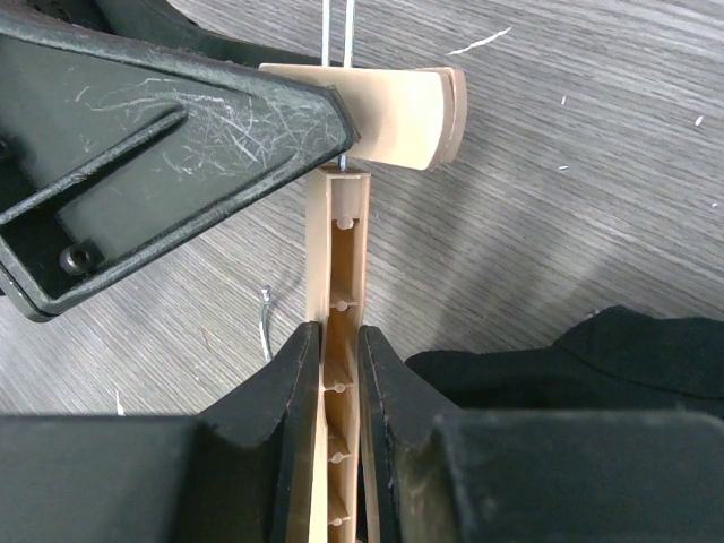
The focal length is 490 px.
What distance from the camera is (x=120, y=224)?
11.4 cm

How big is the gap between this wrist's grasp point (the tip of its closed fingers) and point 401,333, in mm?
70

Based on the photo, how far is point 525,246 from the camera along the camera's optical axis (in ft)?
0.620

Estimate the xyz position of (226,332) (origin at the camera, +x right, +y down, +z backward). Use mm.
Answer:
(-73, 33, -263)

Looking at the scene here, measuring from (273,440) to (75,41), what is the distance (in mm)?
90

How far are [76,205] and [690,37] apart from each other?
193 millimetres

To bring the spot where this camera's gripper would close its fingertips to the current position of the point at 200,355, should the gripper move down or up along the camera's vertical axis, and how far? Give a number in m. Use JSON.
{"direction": "down", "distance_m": 0.028}

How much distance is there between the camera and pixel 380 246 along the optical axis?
21.8cm

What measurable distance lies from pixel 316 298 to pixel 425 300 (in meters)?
0.079

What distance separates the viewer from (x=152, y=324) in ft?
0.959

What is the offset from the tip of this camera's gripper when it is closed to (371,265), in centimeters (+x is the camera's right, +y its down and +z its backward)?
(1.2, -2.3, -7.2)

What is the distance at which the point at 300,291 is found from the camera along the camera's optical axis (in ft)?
0.786

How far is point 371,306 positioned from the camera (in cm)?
22.1

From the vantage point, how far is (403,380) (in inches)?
3.82

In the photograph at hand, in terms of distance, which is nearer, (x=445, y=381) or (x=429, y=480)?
(x=429, y=480)

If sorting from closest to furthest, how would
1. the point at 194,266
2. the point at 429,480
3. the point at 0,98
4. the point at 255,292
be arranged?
the point at 429,480 → the point at 0,98 → the point at 255,292 → the point at 194,266

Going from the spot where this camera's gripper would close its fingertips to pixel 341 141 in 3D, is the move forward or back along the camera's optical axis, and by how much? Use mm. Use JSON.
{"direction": "back", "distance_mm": 48}

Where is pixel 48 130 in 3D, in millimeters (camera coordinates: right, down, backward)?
(-72, -32, -109)

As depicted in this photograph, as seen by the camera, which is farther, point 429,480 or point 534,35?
point 534,35

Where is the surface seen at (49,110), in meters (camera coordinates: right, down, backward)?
(-0.070, -0.036, -0.107)

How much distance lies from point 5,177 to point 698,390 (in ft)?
0.673

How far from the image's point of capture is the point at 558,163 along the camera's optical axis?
7.21 inches

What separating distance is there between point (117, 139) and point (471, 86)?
0.464 ft

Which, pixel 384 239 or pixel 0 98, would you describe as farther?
pixel 384 239

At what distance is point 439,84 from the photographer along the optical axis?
0.102 meters

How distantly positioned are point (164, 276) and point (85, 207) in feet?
0.594

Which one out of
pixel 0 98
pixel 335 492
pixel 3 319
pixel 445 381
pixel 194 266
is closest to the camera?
pixel 0 98
